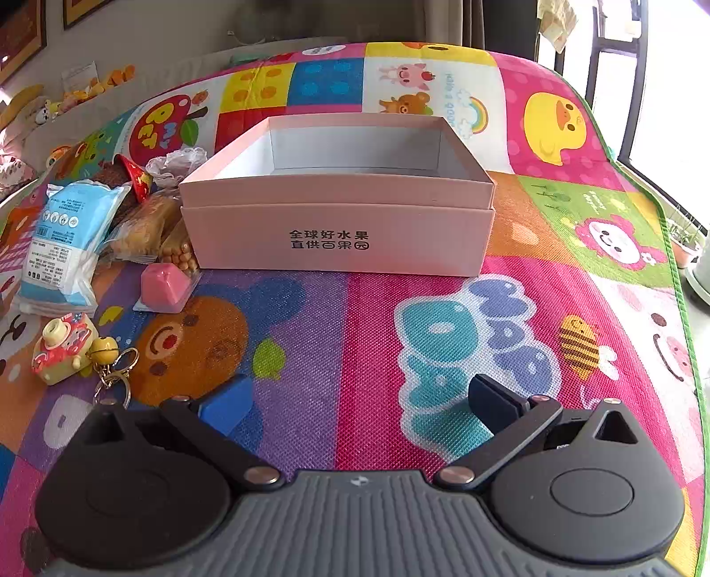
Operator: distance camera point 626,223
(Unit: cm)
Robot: 30.7
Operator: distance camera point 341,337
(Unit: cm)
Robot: 17.8
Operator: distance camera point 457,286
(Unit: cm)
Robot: 20.6
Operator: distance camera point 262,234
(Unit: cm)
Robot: 20.1
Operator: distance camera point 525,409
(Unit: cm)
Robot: 8.6
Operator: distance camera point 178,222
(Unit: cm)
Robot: 24.5
